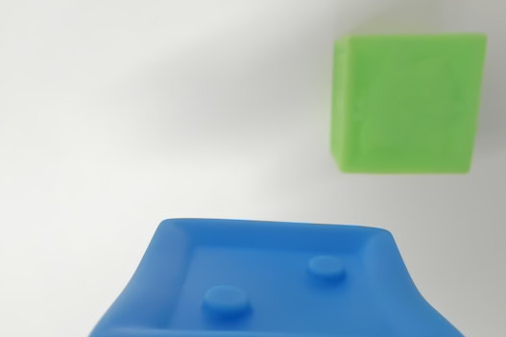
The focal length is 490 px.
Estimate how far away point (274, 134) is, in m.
0.250
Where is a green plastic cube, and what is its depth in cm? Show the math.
Location: (406, 104)
Edges: (408, 35), (408, 173)
Apparent size = 173 - 35 = 138 px
True size: about 5.4 cm
Distance = focal length * true size / apparent size = 490 * 5.4 / 138 = 19.2 cm
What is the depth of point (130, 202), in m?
0.261
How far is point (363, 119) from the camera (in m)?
0.196
